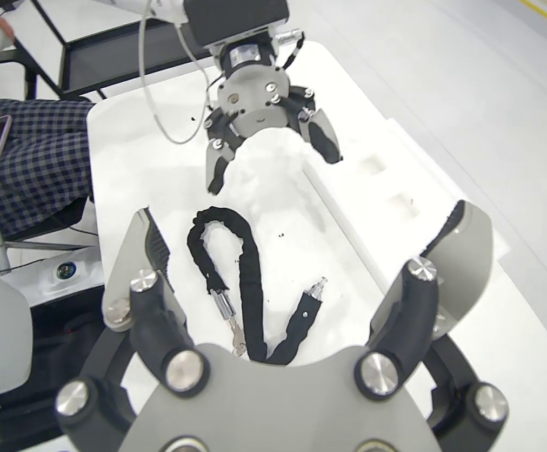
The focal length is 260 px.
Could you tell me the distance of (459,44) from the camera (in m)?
1.458

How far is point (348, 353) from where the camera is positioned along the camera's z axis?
65mm

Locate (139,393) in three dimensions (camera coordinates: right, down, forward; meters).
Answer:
(-0.184, 0.227, 0.377)

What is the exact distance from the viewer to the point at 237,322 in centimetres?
40.3

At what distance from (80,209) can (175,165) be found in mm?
331

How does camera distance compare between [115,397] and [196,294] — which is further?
[196,294]

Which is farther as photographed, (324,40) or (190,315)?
(324,40)

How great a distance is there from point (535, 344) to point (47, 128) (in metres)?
1.075

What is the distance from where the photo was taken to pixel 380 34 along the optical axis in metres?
1.514

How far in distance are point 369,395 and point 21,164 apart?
0.775 meters

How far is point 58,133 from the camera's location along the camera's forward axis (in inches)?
23.95

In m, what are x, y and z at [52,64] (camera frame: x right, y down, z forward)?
(-1.496, -1.070, 1.586)

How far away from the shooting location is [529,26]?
5.016 ft

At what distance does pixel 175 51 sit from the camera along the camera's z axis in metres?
0.932

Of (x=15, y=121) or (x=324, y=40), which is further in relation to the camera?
(x=324, y=40)

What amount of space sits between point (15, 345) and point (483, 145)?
1.744 metres

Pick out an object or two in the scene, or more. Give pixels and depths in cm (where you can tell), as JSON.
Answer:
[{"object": "key", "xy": [236, 338], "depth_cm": 39.4}, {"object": "bare metal pin", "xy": [315, 290], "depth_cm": 40.4}, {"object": "metal lock cylinder", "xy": [223, 303], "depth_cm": 40.4}, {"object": "chain", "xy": [249, 255]}]

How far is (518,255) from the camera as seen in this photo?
3.226 ft
